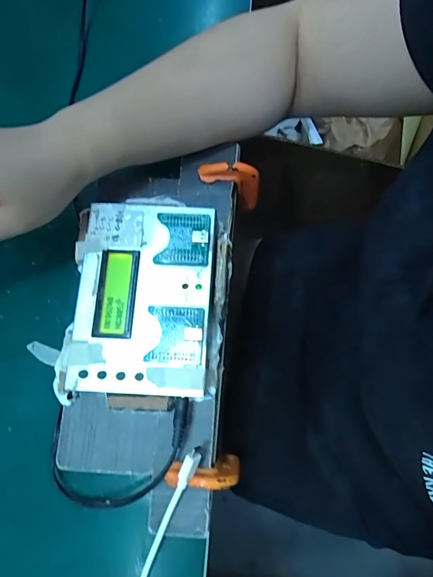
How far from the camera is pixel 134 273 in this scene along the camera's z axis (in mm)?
276

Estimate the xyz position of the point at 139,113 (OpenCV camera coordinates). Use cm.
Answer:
(-5.8, -13.3, 28.0)

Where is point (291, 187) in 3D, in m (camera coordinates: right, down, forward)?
(0.124, -0.167, 0.598)

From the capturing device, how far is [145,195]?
0.320 metres

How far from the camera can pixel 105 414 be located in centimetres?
27.9

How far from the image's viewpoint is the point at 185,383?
25.6 centimetres

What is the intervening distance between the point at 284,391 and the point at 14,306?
0.896 ft

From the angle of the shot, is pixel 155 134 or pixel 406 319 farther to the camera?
pixel 155 134

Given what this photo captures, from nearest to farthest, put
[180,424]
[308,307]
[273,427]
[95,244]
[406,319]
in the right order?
1. [406,319]
2. [180,424]
3. [95,244]
4. [273,427]
5. [308,307]

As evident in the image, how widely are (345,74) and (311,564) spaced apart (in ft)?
3.338

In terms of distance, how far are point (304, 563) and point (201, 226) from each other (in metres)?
0.947

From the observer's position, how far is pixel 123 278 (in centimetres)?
27.6

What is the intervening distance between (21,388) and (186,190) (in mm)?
215

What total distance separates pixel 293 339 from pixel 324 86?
0.258m

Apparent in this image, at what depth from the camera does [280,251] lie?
49.4cm

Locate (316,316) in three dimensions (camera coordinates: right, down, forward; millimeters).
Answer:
(117, 32, 420)

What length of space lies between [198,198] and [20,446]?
24.8cm

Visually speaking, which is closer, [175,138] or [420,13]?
[420,13]

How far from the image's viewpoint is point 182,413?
0.259 meters

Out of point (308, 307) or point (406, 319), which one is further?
point (308, 307)

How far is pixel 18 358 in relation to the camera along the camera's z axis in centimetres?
31.3

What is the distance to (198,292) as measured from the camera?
27.1 centimetres

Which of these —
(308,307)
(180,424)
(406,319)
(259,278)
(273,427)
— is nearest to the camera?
(406,319)
